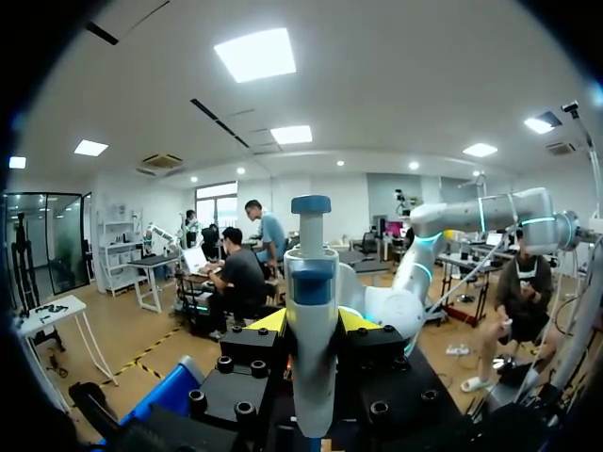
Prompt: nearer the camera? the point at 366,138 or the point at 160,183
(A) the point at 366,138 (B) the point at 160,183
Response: A

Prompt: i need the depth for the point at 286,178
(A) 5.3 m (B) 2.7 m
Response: A

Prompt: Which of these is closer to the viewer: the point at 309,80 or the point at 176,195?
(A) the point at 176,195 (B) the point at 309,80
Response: B

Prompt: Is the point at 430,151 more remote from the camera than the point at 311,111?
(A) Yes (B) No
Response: A

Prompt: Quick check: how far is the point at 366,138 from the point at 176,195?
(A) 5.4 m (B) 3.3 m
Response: A

